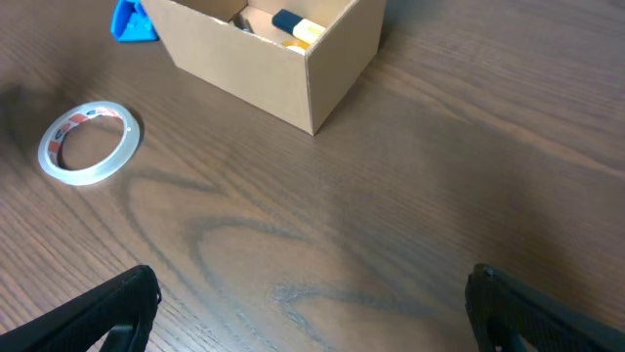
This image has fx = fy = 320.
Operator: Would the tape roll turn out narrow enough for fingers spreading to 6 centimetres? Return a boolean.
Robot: false
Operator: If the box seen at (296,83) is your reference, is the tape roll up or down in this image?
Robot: down
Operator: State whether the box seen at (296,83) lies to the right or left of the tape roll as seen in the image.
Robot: right
